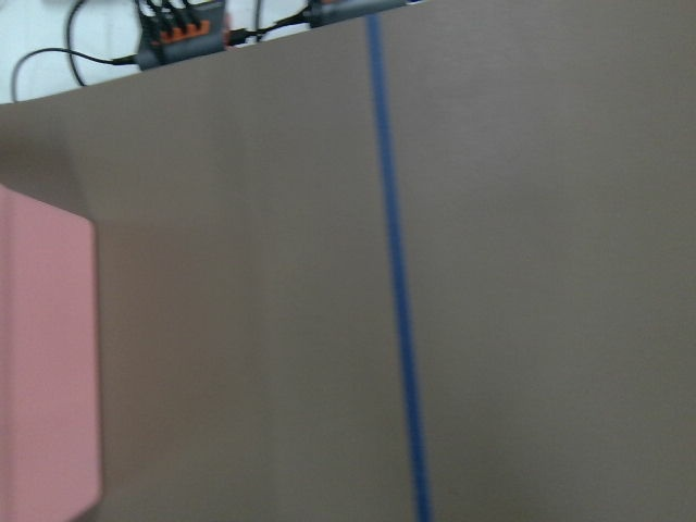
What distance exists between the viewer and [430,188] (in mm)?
354

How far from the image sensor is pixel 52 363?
0.365 m

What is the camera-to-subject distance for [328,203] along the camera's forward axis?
1.204ft

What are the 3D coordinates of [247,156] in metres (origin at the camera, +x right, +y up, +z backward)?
(-0.078, 0.079, -0.383)

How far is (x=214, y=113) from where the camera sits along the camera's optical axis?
1.287ft

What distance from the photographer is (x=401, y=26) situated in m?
0.371

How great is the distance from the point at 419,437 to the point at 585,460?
0.345 feet

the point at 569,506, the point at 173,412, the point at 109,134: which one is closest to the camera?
the point at 569,506

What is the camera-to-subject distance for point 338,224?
364 mm

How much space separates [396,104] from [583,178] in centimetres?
13.8

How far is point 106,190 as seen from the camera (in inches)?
15.88

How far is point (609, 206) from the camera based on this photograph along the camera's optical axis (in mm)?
330

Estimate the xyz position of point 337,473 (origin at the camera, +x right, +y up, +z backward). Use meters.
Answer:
(-0.008, -0.147, -0.346)

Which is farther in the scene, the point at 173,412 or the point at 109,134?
the point at 109,134

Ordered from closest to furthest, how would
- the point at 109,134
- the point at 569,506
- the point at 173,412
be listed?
1. the point at 569,506
2. the point at 173,412
3. the point at 109,134

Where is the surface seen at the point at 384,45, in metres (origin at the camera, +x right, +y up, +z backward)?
(0.026, 0.158, -0.372)

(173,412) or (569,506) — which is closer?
(569,506)

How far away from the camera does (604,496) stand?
0.315 meters

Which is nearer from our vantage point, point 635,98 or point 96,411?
point 635,98

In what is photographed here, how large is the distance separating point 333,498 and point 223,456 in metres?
0.085

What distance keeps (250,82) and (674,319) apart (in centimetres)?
33.9

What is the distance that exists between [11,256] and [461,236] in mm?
307

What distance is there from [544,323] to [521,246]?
5.3 centimetres
